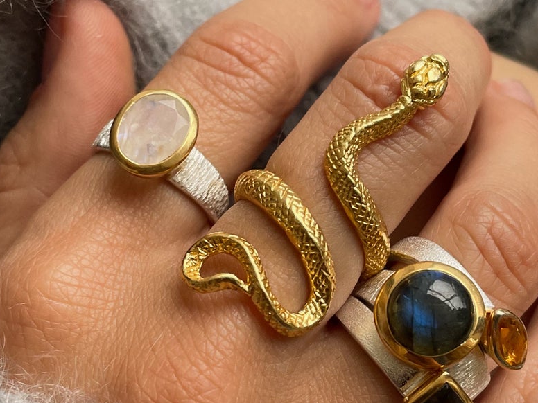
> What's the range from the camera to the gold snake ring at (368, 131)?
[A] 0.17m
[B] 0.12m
A
